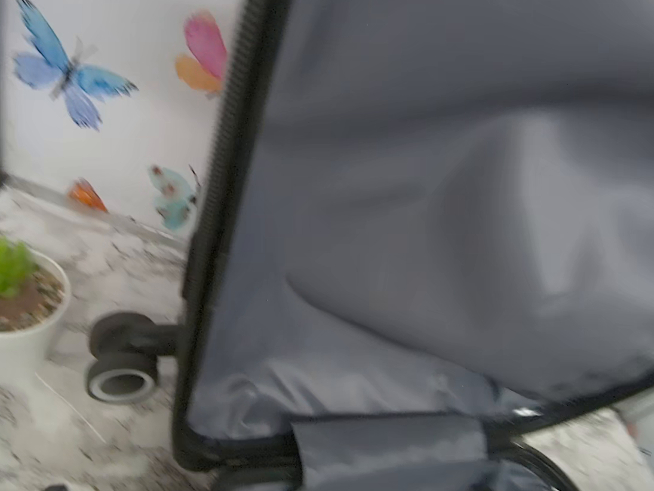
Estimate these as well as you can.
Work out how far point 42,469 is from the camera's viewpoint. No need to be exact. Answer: 0.29m
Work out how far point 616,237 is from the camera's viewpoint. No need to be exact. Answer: 0.22m
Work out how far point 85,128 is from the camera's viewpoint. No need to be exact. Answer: 0.48m
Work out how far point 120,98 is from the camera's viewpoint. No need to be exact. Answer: 0.46m
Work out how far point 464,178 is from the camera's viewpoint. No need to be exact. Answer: 0.21m
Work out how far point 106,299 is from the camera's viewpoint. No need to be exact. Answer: 0.43m
